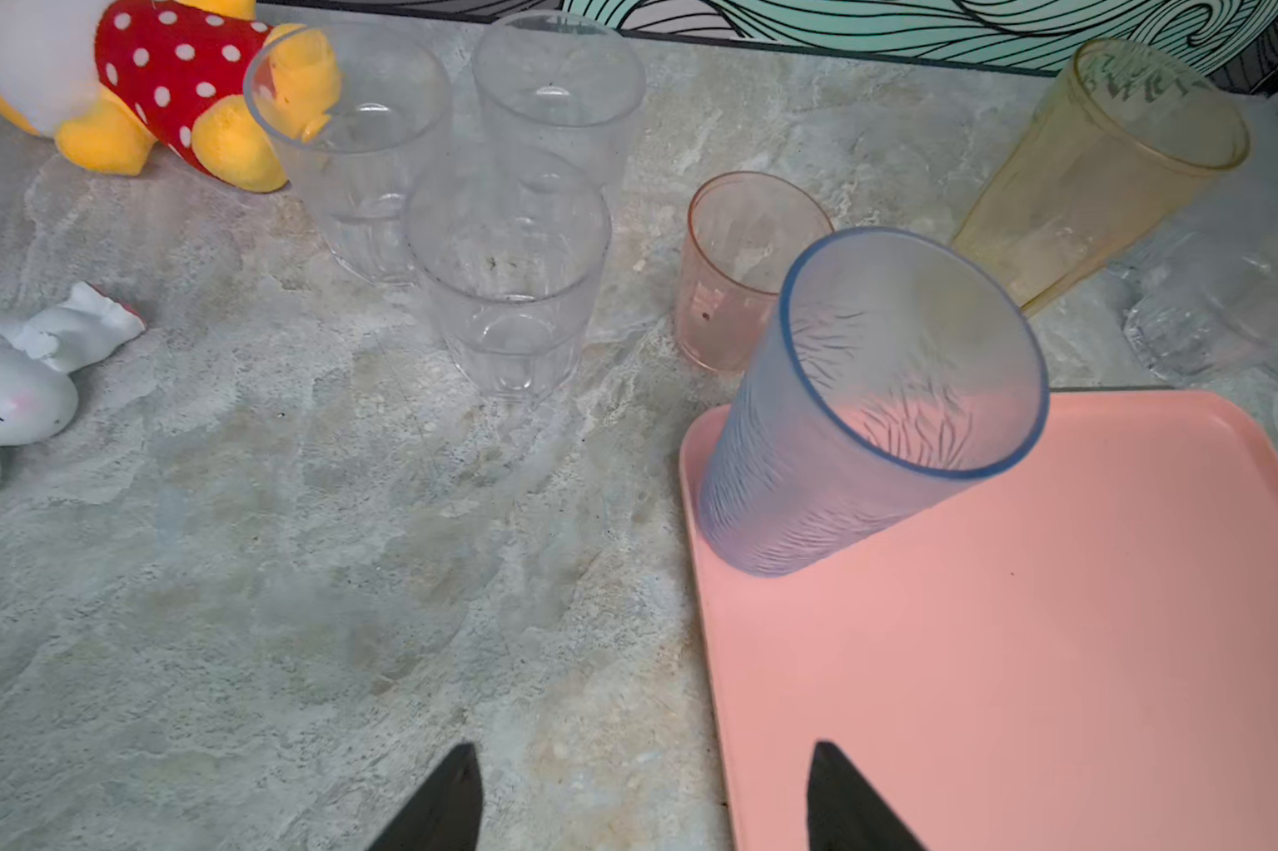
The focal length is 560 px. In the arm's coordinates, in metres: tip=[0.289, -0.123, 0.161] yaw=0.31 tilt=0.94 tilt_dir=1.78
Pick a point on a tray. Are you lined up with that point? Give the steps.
Tray: pixel (1069, 668)
Spot straight below the gripper: (583, 757)
Offset right in the image: about 0.240 m
Offset up in the image: about 0.034 m
Image right, in the arm's axes = (cos(yaw), sin(yaw)) = (cos(0.31), sin(0.31)) = (0.952, 0.305)
Image up, in the arm's axes = (-sin(yaw), cos(yaw)) = (-0.305, 0.952)
Move = offset right * image right + offset up * image up = 0.240 * (0.952, 0.305) + 0.034 * (-0.305, 0.952) = (0.218, 0.106) m
Target = tip + move = (0.289, -0.123) + (0.218, 0.106) = (0.507, -0.017) m
Distance to move = sqrt(0.218^2 + 0.106^2) = 0.242 m
Lined up (within 0.02 m)? 0.242 >= 0.02, so no
